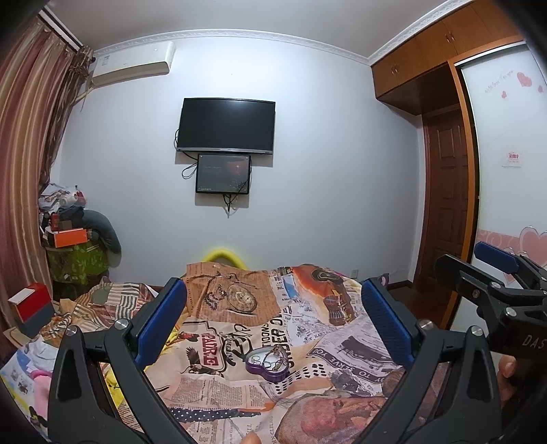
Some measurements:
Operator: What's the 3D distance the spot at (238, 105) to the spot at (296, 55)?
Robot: ~32.4 inches
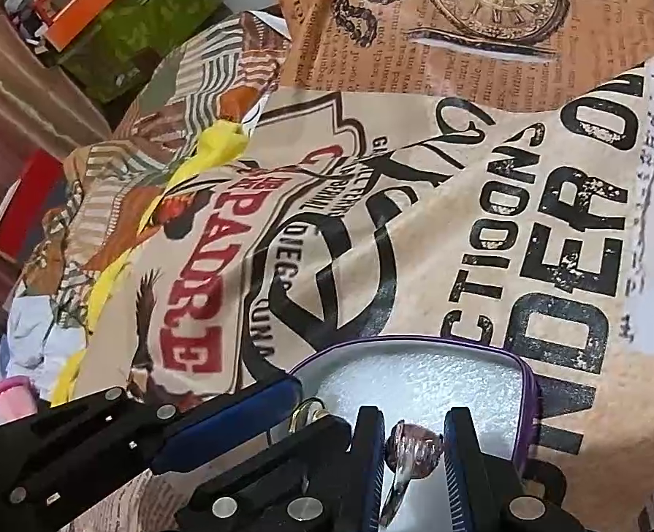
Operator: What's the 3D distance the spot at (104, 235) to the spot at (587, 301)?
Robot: ~28.3 inches
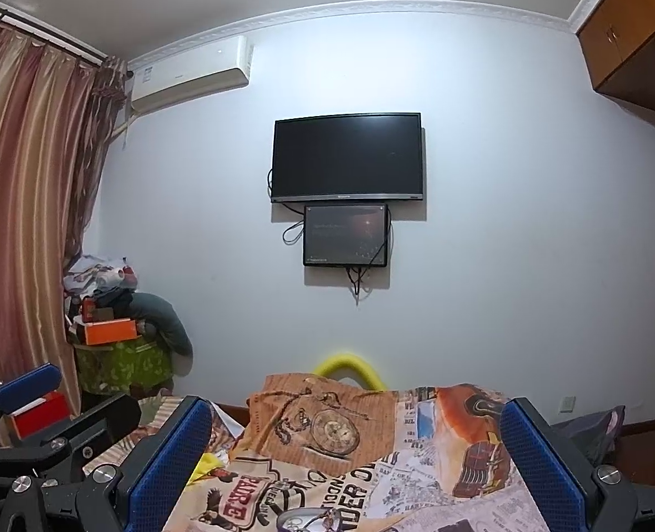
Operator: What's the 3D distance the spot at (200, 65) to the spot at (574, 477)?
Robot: ~86.8 inches
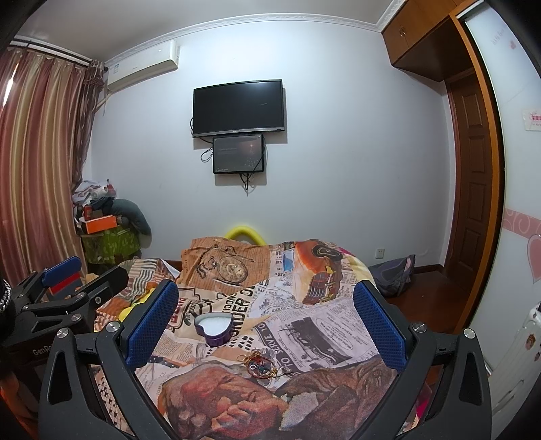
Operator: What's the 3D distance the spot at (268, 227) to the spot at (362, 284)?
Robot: ~61.9 inches
